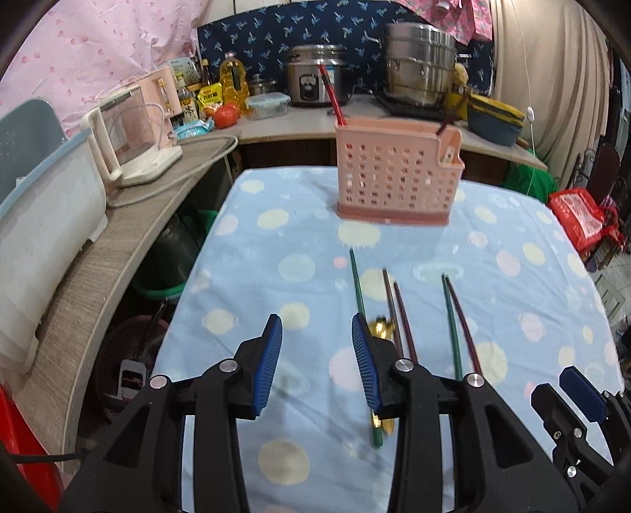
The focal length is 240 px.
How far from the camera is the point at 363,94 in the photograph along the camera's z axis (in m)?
1.010

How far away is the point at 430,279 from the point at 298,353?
18.4cm

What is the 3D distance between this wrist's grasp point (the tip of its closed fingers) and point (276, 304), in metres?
0.155

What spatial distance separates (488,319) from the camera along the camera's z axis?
0.234m

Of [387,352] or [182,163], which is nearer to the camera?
[387,352]

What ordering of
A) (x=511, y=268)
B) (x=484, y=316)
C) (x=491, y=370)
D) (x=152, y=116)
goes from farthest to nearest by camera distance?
(x=152, y=116) > (x=511, y=268) > (x=484, y=316) > (x=491, y=370)

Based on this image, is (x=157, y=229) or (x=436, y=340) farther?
(x=157, y=229)

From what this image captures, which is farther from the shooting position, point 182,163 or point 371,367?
point 182,163

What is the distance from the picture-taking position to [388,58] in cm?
61.9

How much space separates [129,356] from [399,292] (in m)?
0.629

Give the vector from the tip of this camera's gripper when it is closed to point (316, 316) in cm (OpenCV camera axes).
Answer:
(0.1, 3.2, 13.2)

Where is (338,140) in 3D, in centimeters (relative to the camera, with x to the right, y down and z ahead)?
(3.0, -15.2, 29.5)

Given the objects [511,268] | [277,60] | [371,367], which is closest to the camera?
[371,367]

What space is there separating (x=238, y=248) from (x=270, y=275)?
78 millimetres

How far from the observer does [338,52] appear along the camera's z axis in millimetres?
672

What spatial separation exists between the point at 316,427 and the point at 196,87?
123.1 centimetres

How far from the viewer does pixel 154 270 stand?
0.513 metres

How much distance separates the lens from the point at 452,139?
0.991ft

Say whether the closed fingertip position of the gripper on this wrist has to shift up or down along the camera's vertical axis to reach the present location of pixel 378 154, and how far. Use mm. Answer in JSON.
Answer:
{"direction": "up", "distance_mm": 167}

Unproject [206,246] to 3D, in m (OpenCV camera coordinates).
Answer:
(-0.179, -0.016, 0.367)

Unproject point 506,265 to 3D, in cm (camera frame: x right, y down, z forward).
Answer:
(29.0, 1.5, 28.6)

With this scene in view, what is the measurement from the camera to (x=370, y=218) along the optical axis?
14.61 inches

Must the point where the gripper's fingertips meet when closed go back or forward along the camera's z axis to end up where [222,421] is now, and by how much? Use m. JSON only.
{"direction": "back", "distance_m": 0.080}

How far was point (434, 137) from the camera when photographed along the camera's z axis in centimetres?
25.7

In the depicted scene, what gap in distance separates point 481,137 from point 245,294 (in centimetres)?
90.6

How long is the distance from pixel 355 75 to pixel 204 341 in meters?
1.244

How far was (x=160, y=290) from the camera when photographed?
528mm
